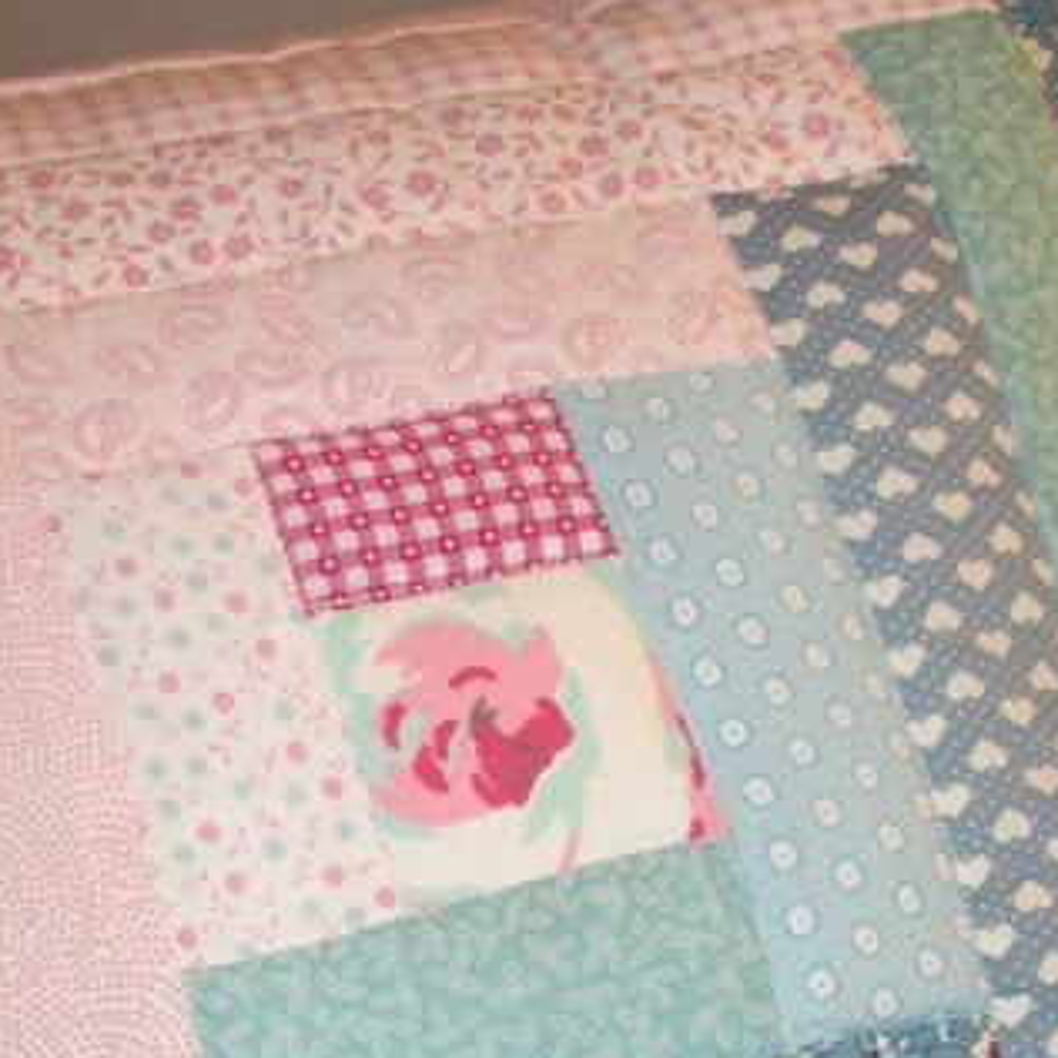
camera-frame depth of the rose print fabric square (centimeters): 68
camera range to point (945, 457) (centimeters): 70
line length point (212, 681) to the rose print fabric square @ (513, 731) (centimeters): 6
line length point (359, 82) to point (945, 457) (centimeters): 14
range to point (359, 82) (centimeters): 73
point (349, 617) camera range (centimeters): 67
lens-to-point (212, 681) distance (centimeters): 67
